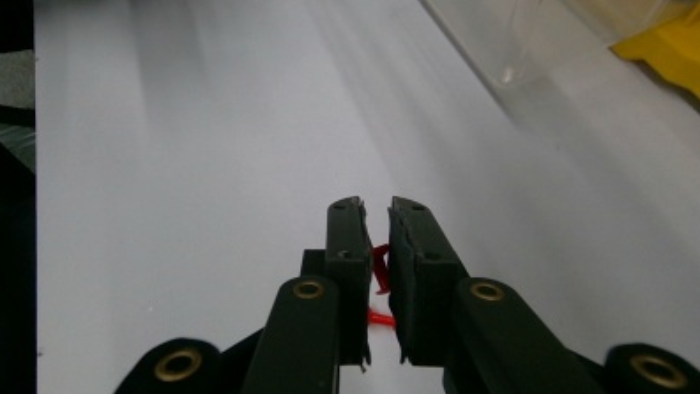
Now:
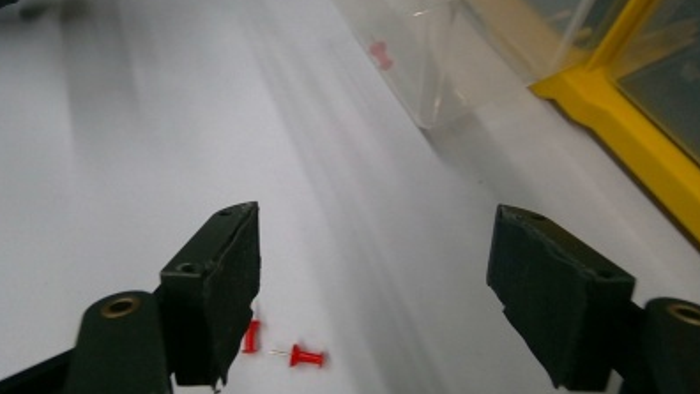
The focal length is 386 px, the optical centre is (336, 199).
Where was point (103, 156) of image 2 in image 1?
[171, 121]
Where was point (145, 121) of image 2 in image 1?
[211, 87]
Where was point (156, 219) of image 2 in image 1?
[224, 181]
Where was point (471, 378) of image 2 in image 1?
hidden
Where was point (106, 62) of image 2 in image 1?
[172, 32]
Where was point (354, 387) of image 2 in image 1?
hidden
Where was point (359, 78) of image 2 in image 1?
[425, 42]
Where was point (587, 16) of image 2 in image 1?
out of view
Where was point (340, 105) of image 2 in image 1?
[405, 69]
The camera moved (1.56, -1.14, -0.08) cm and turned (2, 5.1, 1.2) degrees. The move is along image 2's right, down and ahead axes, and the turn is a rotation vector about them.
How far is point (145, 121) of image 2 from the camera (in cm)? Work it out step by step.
Same point in image 1: (211, 87)
Lens distortion: small
With the camera's turn undone = (211, 87) rotated by (-2, -5.1, -1.2) degrees = (171, 101)
Parallax in x = 171 - 145 = 26 px
Pixels from centre = 171 - 336 = -165 px
Depth = (focal length * move right - pixels from centre * move ahead) / parallax = (386 * 1.56 - (-165) * (-0.08)) / 26 = (602.16 - 13.2) / 26 = 588.96 / 26 = 22.7 cm
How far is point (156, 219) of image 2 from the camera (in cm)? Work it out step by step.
Same point in image 1: (224, 181)
Lens distortion: small
With the camera's turn undone = (224, 181) rotated by (-2, -5.1, -1.2) degrees = (186, 197)
Parallax in x = 186 - 156 = 30 px
Pixels from centre = 186 - 336 = -150 px
Depth = (focal length * move right - pixels from centre * move ahead) / parallax = (386 * 1.56 - (-150) * (-0.08)) / 30 = (602.16 - 12) / 30 = 590.16 / 30 = 19.7 cm
